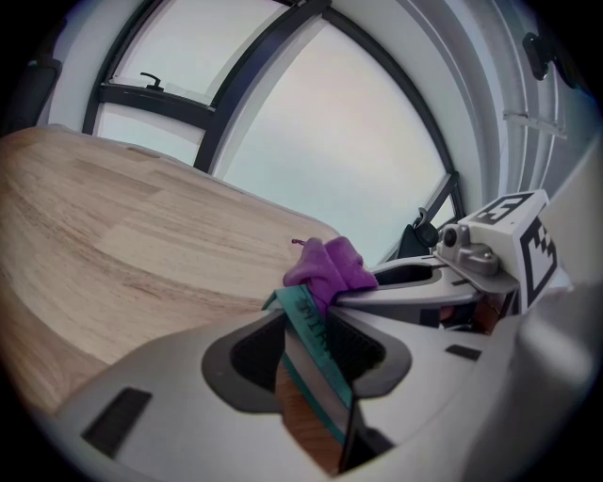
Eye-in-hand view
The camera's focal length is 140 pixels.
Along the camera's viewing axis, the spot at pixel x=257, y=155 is 646 mm out.
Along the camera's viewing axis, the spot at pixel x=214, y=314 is 97 mm out.
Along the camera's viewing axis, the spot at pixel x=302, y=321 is 106 mm out.
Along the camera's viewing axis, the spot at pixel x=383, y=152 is 742 mm out.
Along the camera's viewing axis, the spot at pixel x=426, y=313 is 65 mm out.
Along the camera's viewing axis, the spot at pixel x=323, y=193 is 832 mm out.
